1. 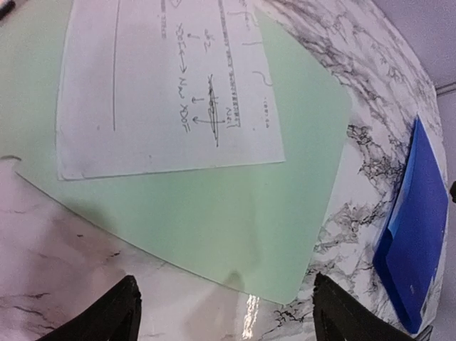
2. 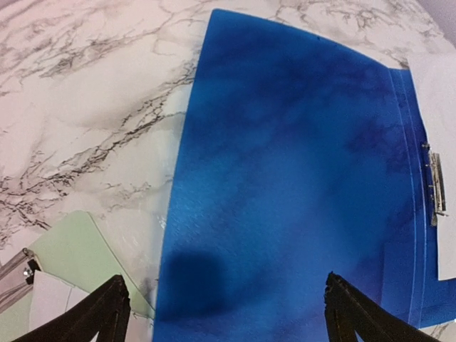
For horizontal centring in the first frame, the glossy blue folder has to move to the left.
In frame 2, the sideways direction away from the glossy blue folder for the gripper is left.
